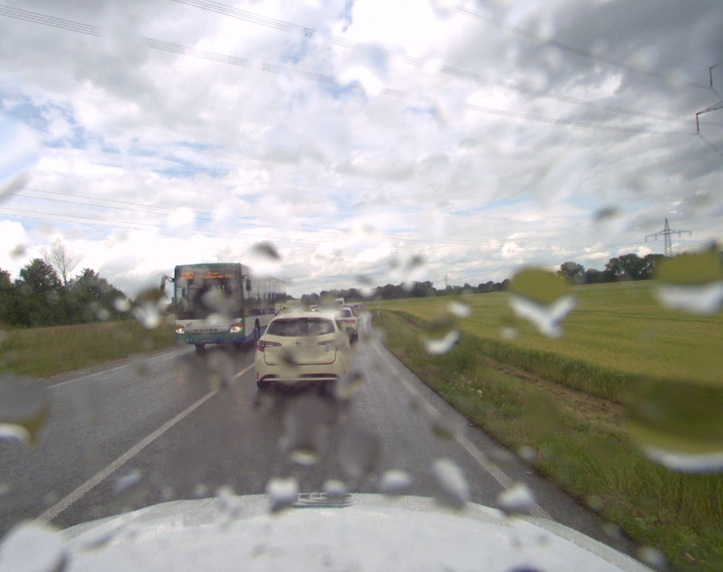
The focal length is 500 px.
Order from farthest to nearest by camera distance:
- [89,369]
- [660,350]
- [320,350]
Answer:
[660,350] → [89,369] → [320,350]

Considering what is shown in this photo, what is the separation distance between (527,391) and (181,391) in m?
6.76

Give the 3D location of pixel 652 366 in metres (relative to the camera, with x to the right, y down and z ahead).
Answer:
(6.91, 1.94, 13.01)

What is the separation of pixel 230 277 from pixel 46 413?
11.0 m

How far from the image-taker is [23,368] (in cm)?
1273

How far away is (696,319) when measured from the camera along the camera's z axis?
28.8 m

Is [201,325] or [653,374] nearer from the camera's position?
[653,374]

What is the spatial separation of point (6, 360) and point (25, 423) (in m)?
10.1

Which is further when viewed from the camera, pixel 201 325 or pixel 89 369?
pixel 201 325

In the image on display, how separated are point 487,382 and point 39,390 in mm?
8717

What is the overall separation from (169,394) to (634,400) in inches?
365

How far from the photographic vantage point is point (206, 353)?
17021 millimetres

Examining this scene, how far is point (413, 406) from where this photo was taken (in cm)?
764

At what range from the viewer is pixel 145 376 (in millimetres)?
11034

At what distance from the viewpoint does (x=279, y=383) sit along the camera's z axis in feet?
26.9

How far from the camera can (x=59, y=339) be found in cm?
2309

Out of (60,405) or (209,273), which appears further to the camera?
(209,273)

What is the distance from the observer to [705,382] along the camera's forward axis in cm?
1079

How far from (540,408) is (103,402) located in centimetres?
674

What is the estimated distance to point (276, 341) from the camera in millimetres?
8299

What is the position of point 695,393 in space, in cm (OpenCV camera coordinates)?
(559, 181, 921)

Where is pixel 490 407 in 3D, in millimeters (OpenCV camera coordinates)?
(1756, 1696, 7303)

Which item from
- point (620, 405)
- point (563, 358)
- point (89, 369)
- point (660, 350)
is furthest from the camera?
point (660, 350)
